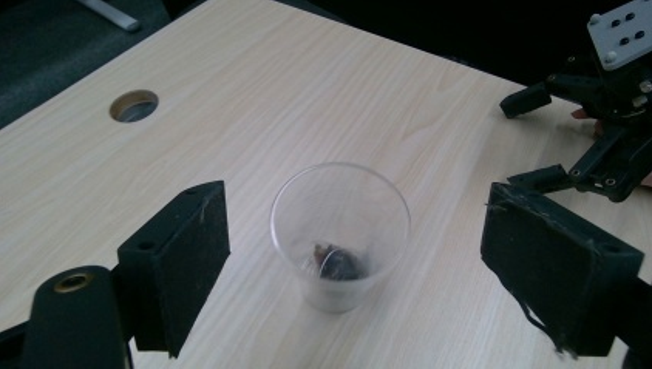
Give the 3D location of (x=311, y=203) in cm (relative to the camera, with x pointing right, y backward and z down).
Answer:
(-0.9, -20.1, 1.1)

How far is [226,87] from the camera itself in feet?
1.211

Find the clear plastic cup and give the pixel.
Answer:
(340, 230)

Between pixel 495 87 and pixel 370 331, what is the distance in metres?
0.300

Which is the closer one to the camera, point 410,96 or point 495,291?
point 495,291

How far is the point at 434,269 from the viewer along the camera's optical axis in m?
0.253

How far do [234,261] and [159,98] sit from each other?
0.214m

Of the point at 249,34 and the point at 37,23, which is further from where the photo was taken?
the point at 37,23

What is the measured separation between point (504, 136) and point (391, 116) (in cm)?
11.2

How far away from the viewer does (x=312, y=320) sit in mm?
231

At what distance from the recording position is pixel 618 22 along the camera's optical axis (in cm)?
22.7

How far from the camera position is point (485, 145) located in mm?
323

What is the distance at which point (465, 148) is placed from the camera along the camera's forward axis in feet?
1.052

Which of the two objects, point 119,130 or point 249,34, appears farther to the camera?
point 249,34

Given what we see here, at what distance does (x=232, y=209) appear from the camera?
11.08 inches

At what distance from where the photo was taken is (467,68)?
1.284 feet

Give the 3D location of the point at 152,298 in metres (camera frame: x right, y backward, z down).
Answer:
(-0.034, -0.066, 0.022)

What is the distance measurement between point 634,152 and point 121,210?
0.393 meters
